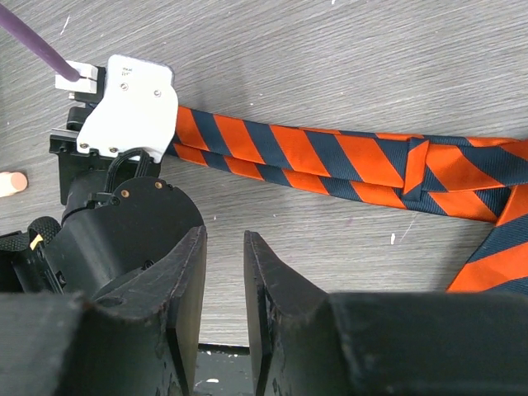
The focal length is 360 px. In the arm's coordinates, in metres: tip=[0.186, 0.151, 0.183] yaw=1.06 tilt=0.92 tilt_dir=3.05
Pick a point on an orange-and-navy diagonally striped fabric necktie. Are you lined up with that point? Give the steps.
Orange-and-navy diagonally striped fabric necktie: at (481, 179)
Where the gripper would land if it went straight down: (324, 207)
Gap right in the picture ≈ 0.109 m
Gap up in the picture ≈ 0.024 m
Picture right, in the arm's axes = (cos(yaw), sin(yaw)) = (cos(1.06), sin(1.06)) = (0.489, 0.872)
Picture up, in the arm's axes = (-sin(yaw), cos(yaw)) = (-0.872, 0.489)
Move = gap right × picture right + gap up × picture up = 0.109 × (0.489, 0.872) + 0.024 × (-0.872, 0.489) = (0.032, 0.107) m
New position = tip + move = (0.186, 0.151) + (0.032, 0.107) = (0.218, 0.258) m
Length of the move = √(0.032² + 0.107²) = 0.112 m
Lined up (within 0.02 m)? 0.112 ≥ 0.02, so no
